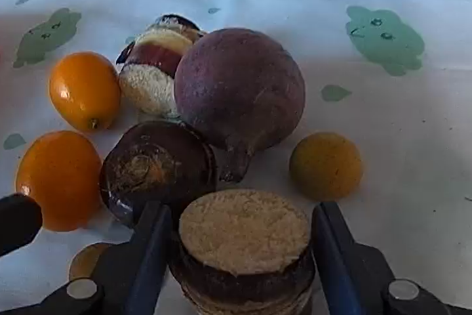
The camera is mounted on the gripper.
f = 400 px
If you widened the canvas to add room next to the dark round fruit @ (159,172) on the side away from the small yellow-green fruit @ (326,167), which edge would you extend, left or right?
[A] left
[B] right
A
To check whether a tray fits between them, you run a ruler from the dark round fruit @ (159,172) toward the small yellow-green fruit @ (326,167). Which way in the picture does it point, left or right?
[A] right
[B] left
A
